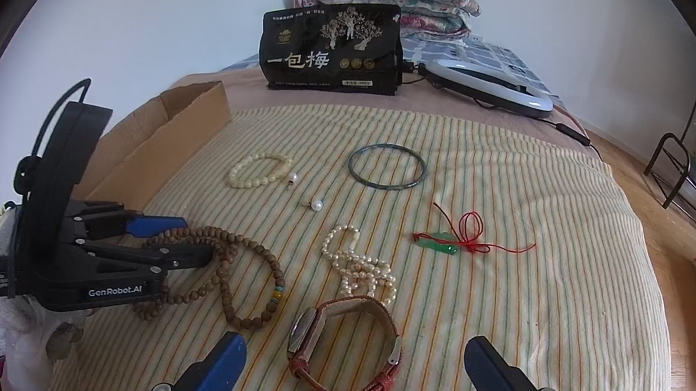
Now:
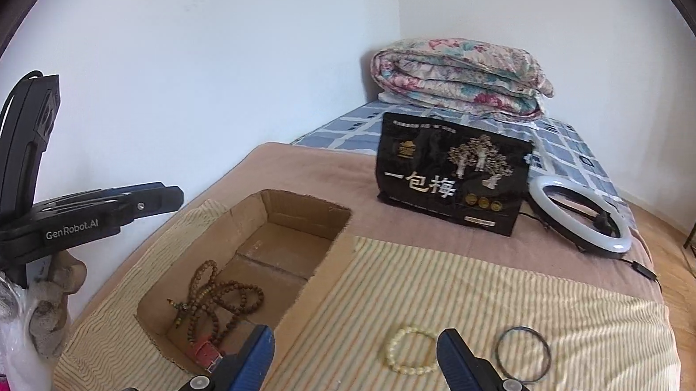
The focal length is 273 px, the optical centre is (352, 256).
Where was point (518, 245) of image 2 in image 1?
[400, 99]
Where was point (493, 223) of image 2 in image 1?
[371, 82]
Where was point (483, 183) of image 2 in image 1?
[354, 47]
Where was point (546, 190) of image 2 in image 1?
[448, 69]
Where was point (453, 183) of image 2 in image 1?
[327, 54]
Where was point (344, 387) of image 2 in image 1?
[187, 208]
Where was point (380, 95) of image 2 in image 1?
hidden
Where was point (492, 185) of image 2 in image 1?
[363, 47]
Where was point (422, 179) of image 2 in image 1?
[298, 57]
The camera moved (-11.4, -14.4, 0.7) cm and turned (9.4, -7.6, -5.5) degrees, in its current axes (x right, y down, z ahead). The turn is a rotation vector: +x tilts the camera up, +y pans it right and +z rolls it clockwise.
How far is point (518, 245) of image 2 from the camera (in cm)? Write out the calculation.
Same point in image 1: (400, 99)
Lens distortion: too large to triangulate
Estimated depth ≈ 35.8 cm
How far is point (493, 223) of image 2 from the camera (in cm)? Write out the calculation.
Same point in image 1: (371, 82)
Lens distortion: too large to triangulate
Estimated depth ≈ 37.0 cm
